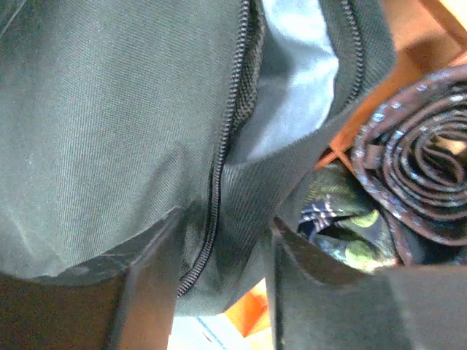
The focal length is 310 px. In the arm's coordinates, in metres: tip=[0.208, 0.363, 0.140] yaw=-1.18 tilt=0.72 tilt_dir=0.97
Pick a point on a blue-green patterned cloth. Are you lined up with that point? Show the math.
Blue-green patterned cloth: at (344, 219)
Spot straight below the gripper: (222, 214)
Offset right in the image ≈ 0.050 m
Offset up in the image ≈ -0.015 m
Image right, in the arm's axes = (cos(yaw), sin(yaw)) = (cos(-1.18), sin(-1.18)) = (0.381, -0.925)
Image up, in the arm's axes = (-sin(yaw), cos(yaw)) = (0.925, 0.381)
Move = offset right × image right + offset up × image up = 0.050 × (0.381, -0.925) + (-0.015) × (0.925, 0.381) = (0.005, -0.052) m
Target = tip + move = (0.208, 0.363) + (0.005, -0.052) = (0.213, 0.311) m
Distance to move = √(0.005² + (-0.052)²) = 0.052 m
Lined up (within 0.02 m)? 0.052 ≥ 0.02, so no
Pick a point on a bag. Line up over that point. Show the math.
Bag: at (74, 131)
Spot straight below the gripper: (222, 214)
Offset right in the image ≈ -0.084 m
Offset up in the image ≈ 0.035 m
Image right, in the arm's axes = (cos(yaw), sin(yaw)) = (cos(-1.18), sin(-1.18)) = (0.381, -0.925)
Image up, in the arm's axes = (-sin(yaw), cos(yaw)) = (0.925, 0.381)
Move = offset right × image right + offset up × image up = -0.084 × (0.381, -0.925) + 0.035 × (0.925, 0.381) = (0.000, 0.091) m
Target = tip + move = (0.208, 0.363) + (0.000, 0.091) = (0.208, 0.454) m
Distance to move = √(0.000² + 0.091²) = 0.091 m
Lined up before moving (within 0.02 m)? 0.091 ≥ 0.02, so no
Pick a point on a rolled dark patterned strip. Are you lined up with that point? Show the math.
Rolled dark patterned strip: at (439, 160)
Spot straight below the gripper: (222, 214)
Offset right in the image ≈ 0.096 m
Offset up in the image ≈ 0.017 m
Image right, in the arm's axes = (cos(yaw), sin(yaw)) = (cos(-1.18), sin(-1.18)) = (0.381, -0.925)
Image up, in the arm's axes = (-sin(yaw), cos(yaw)) = (0.925, 0.381)
Move = offset right × image right + offset up × image up = 0.096 × (0.381, -0.925) + 0.017 × (0.925, 0.381) = (0.052, -0.082) m
Target = tip + move = (0.208, 0.363) + (0.052, -0.082) = (0.260, 0.281) m
Distance to move = √(0.052² + (-0.082)²) = 0.097 m
Lined up (within 0.02 m)? 0.097 ≥ 0.02, so no
